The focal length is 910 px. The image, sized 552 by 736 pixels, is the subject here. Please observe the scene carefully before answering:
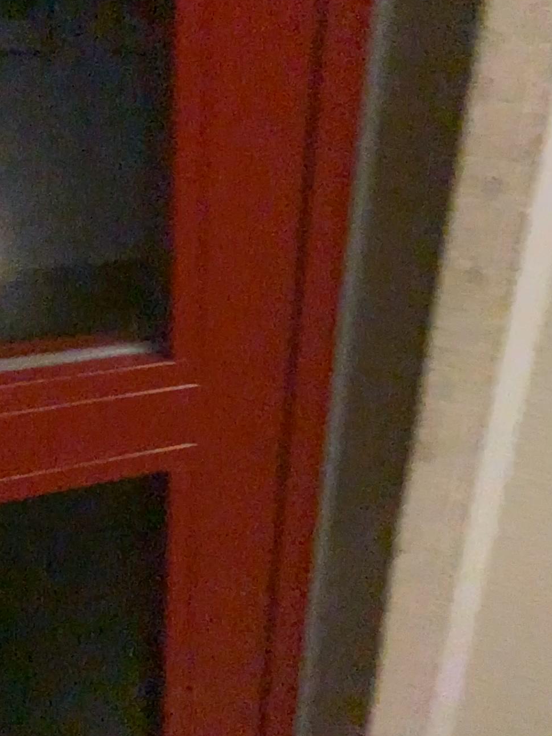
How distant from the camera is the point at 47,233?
3353 millimetres

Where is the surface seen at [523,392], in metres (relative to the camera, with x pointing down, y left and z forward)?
(0.02, -0.19, 0.72)

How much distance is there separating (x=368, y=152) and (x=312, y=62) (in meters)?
0.08

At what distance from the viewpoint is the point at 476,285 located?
614 mm

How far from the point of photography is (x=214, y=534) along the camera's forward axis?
72cm

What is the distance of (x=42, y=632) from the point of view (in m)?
1.89

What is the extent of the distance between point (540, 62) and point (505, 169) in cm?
7

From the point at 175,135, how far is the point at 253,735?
1.86 feet

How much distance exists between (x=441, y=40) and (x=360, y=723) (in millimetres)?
586

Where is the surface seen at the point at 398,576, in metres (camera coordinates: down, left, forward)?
(0.17, -0.10, 0.72)

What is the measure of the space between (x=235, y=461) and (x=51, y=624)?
54.0 inches

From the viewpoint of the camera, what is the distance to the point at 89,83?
3.17 meters

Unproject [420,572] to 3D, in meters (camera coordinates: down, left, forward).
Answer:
(0.16, -0.12, 0.73)

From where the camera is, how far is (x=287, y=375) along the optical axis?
68 centimetres

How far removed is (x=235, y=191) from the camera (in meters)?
0.59

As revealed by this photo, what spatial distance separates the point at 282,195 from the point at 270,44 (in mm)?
98

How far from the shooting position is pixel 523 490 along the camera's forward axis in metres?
0.79

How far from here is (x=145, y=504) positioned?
2.18 meters
